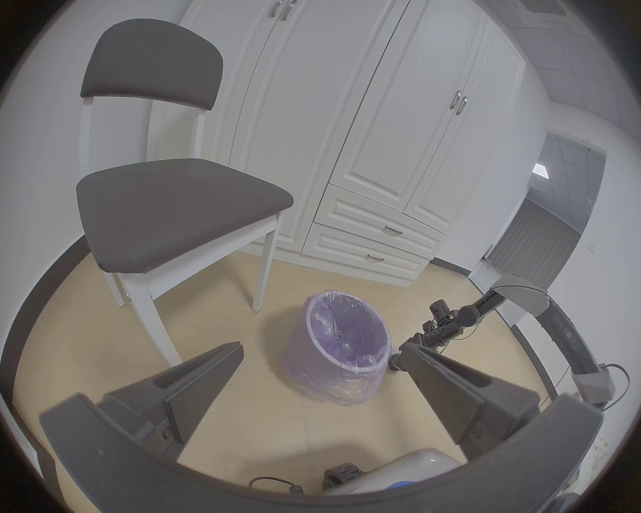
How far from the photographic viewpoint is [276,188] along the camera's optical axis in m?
0.398

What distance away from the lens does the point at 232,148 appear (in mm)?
563

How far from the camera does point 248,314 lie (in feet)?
1.916

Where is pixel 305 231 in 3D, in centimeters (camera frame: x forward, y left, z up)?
(81.6, 6.8, 11.6)

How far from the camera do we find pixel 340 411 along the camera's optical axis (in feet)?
1.366

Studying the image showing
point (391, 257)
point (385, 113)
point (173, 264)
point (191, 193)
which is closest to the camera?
point (173, 264)

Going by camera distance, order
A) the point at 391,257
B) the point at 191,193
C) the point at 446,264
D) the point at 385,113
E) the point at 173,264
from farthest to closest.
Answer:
the point at 446,264, the point at 391,257, the point at 385,113, the point at 191,193, the point at 173,264

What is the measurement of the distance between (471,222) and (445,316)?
1830 millimetres

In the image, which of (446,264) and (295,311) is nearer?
(295,311)

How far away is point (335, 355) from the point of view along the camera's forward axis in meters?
0.336

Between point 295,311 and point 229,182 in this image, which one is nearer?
point 229,182

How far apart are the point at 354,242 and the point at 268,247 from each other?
525 millimetres

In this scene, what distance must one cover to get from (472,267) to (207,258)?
2.948 m

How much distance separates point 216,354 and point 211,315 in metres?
0.567

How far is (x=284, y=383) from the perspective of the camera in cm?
44.0

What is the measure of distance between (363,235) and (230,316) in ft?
2.223

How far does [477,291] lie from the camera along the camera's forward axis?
179.3 centimetres

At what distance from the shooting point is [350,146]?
0.616m

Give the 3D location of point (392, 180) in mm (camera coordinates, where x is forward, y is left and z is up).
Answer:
(714, -318, 334)

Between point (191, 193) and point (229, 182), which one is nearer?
point (191, 193)

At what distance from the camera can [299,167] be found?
2.114ft

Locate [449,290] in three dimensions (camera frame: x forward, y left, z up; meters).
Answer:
(1.437, -1.221, -0.316)

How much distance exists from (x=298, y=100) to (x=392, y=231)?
70.8 centimetres
